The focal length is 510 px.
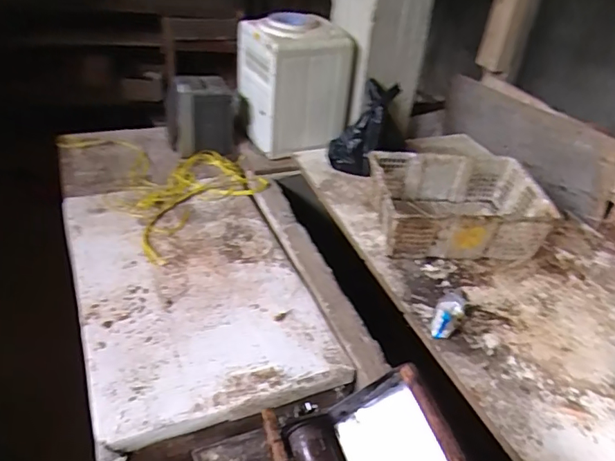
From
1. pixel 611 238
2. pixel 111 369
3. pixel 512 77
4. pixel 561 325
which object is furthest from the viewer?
pixel 512 77

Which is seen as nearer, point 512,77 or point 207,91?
point 207,91

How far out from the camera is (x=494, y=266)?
1.43 meters

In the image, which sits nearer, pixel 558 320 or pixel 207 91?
pixel 558 320

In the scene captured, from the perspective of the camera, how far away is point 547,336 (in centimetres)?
123.5

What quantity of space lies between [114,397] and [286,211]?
764 mm

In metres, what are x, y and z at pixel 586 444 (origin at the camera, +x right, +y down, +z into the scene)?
(0.540, 0.415, 0.981)

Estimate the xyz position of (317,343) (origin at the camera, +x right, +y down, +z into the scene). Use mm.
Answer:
(23, 263, 1187)

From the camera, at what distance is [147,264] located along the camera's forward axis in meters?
1.35

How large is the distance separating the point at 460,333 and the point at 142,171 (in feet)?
3.97

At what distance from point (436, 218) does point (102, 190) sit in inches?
40.20

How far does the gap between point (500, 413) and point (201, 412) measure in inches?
23.75

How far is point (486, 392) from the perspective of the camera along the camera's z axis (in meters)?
1.07

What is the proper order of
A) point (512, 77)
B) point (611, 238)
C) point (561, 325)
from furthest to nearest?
1. point (512, 77)
2. point (611, 238)
3. point (561, 325)

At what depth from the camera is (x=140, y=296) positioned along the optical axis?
123.9cm

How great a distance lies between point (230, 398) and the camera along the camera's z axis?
1037mm

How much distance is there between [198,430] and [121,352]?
0.25m

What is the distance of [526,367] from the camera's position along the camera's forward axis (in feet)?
3.73

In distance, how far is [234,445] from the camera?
37.04 inches

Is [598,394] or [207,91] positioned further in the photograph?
[207,91]

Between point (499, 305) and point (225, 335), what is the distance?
2.277 feet

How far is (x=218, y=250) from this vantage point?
1.42 meters

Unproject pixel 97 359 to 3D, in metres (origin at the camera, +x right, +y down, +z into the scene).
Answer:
(-0.448, 0.274, 1.086)
